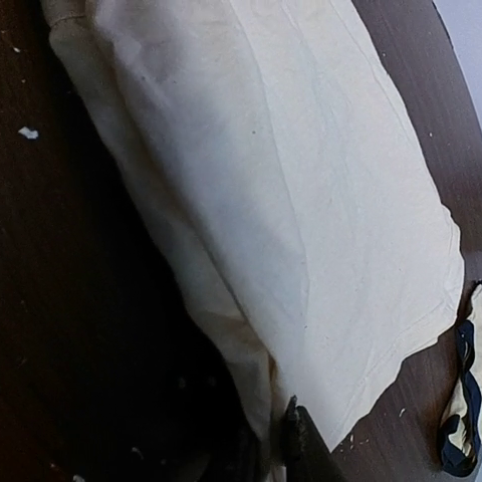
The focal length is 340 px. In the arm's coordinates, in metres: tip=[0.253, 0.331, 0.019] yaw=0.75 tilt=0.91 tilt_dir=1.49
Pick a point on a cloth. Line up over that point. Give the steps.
Cloth: at (252, 121)
Where the gripper would land: (247, 411)
Offset right in the image ≈ -0.010 m
Offset up in the image ≈ 0.089 m
Image right, in the arm's axes = (cos(yaw), sin(yaw)) = (cos(0.75), sin(0.75)) = (0.732, 0.682)
Image up, in the arm's axes = (-sin(yaw), cos(yaw)) = (-0.682, 0.732)
Move = offset right × image right + offset up × image up = -0.010 × (0.732, 0.682) + 0.089 × (-0.682, 0.732) = (-0.068, 0.058) m
Goal = tip + move = (0.253, 0.331) + (-0.068, 0.058) = (0.185, 0.389) m
Distance to move = √((-0.068)² + 0.058²) = 0.089 m
Lined up before the move (within 0.02 m)? 0.089 ≥ 0.02, so no
